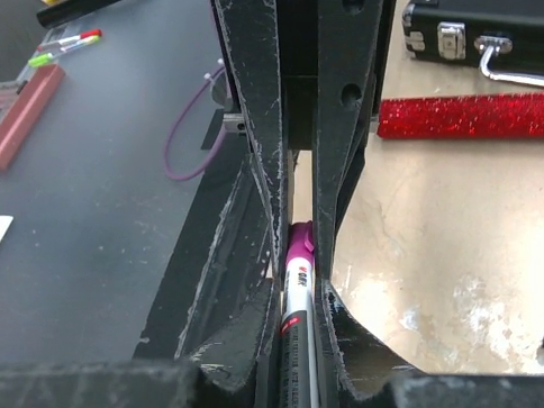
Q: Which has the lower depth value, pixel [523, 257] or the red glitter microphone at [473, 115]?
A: pixel [523, 257]
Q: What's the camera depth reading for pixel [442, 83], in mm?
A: 476
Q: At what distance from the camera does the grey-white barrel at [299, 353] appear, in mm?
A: 110
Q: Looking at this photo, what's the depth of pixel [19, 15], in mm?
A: 1241
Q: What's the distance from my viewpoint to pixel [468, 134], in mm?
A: 409
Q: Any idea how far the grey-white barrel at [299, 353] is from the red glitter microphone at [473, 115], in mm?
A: 360
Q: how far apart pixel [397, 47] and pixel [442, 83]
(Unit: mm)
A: 87
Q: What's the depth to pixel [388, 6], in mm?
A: 162
